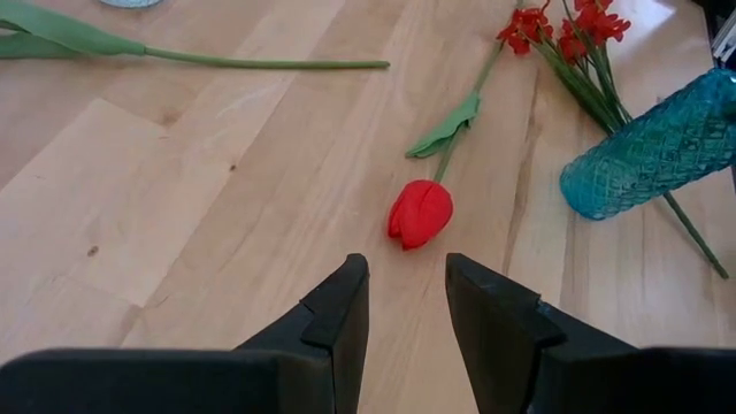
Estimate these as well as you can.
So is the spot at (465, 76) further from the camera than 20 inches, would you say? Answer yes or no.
no

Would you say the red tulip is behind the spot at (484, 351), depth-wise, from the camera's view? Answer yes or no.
yes

